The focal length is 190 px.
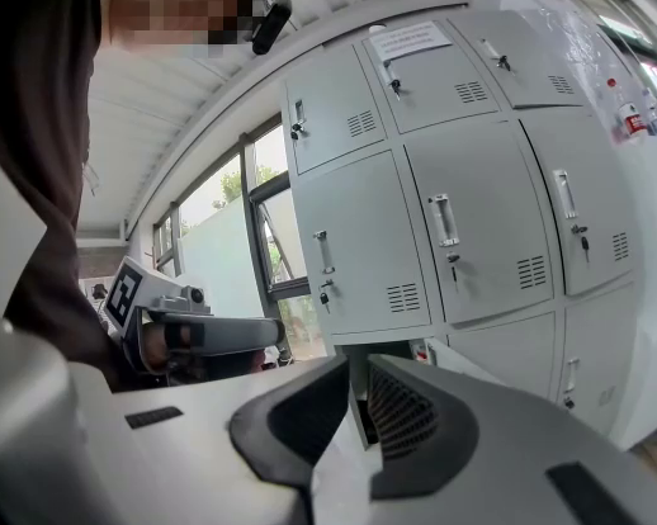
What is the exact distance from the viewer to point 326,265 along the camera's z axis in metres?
0.490

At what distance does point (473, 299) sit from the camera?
326mm

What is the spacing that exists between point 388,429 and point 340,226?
0.425 metres

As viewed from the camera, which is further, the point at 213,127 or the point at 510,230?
the point at 213,127

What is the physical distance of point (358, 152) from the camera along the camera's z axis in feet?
1.425

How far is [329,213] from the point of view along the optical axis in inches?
18.84

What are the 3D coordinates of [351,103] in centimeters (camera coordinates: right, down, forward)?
(5.0, -43.7, 43.5)

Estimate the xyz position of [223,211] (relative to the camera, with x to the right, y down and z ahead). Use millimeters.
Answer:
(-1166, -560, 2006)

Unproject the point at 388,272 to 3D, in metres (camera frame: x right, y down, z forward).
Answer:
(0.135, 0.022, 0.417)

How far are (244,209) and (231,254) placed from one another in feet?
1.725

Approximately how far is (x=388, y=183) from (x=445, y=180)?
127 millimetres

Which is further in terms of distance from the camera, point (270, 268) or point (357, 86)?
point (270, 268)

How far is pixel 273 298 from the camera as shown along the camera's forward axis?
161.9 centimetres

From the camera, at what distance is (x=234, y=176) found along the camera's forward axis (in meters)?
1.956

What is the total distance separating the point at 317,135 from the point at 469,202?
0.433 metres

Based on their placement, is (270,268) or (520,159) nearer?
(520,159)

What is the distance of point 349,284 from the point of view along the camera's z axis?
0.464 metres

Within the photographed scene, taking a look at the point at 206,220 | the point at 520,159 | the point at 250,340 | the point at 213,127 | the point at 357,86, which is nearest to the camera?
the point at 250,340

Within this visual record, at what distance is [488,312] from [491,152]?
0.349 m

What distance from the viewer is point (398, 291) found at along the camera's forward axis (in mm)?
409

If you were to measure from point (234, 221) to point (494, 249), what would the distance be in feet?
6.955

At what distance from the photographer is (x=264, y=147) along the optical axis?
1715mm

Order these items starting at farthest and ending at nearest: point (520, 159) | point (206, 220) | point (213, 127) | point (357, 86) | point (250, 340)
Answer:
point (206, 220), point (213, 127), point (357, 86), point (520, 159), point (250, 340)
